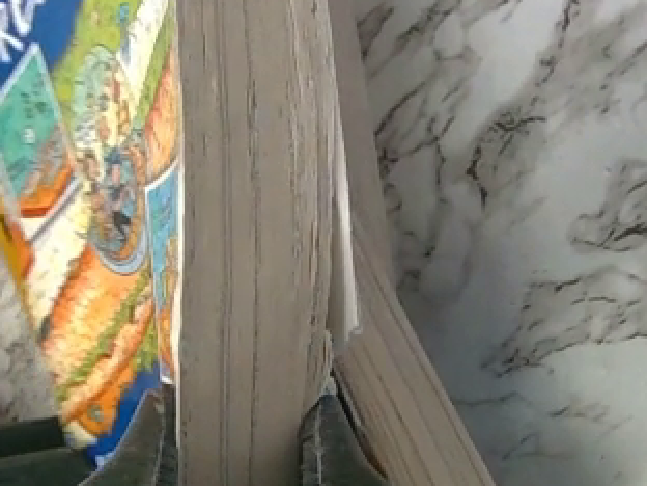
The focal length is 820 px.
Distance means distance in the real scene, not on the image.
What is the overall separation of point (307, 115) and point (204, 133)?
22 mm

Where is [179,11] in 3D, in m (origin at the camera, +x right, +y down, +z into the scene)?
(-0.023, -0.036, 0.131)

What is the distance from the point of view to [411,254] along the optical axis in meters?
0.227

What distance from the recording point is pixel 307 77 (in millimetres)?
144

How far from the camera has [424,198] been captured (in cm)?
22.3

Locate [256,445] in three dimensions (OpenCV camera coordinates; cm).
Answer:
(-1.0, 3.0, 11.9)

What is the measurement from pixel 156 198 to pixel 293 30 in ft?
0.143

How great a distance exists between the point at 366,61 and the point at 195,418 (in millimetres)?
141

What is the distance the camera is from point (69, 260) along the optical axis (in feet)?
0.670

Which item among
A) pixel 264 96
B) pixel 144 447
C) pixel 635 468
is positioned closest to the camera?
pixel 144 447

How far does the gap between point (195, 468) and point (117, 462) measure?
0.013 meters

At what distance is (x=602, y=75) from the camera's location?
191 mm

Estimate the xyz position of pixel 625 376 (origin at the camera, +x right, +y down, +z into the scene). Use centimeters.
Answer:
(7.1, 3.2, 19.2)

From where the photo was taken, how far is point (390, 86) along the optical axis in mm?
227

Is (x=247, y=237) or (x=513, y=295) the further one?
(x=513, y=295)

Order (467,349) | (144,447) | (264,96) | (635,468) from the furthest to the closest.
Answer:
1. (467,349)
2. (635,468)
3. (264,96)
4. (144,447)

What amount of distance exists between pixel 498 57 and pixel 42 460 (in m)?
0.156

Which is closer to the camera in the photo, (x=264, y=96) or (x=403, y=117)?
(x=264, y=96)

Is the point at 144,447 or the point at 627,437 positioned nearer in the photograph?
the point at 144,447

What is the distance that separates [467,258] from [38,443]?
13.4 centimetres

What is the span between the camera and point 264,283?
0.416 ft

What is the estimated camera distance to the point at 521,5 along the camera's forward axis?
20.2cm

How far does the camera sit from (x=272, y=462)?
120 millimetres
